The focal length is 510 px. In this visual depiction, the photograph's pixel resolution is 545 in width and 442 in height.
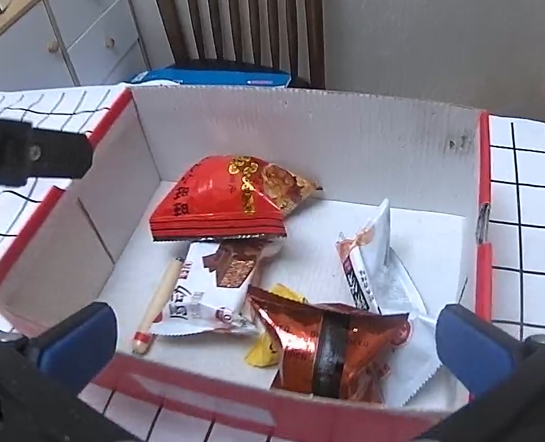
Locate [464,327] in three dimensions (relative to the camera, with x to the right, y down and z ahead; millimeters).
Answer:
(44, 25, 111)

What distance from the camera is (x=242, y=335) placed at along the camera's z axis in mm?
336

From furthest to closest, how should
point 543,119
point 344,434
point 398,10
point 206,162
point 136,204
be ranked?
point 543,119 > point 398,10 > point 136,204 > point 206,162 > point 344,434

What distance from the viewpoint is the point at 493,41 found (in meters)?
1.03

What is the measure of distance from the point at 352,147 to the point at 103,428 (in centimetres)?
32.2

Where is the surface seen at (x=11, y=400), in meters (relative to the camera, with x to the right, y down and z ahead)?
(-0.040, 0.028, 0.067)

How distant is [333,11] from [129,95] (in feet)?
2.71

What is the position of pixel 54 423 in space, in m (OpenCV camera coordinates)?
(-0.030, 0.029, 0.062)

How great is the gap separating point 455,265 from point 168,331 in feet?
0.68

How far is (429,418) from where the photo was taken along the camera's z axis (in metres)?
0.19

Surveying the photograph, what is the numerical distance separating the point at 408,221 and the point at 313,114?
4.43 inches

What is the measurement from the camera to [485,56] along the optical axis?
3.478 ft

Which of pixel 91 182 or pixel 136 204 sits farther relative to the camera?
pixel 136 204

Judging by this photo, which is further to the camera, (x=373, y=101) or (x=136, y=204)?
(x=136, y=204)

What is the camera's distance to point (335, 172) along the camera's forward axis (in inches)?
15.19

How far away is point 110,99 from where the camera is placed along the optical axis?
21.43 inches

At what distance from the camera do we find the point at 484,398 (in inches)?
2.78

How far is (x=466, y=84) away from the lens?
3.713 feet

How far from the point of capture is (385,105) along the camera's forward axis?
12.99 inches

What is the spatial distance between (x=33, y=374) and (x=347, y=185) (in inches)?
13.26

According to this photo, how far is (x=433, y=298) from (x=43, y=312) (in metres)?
0.27

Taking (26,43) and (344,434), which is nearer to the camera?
(344,434)

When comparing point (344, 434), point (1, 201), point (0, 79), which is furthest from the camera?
point (0, 79)
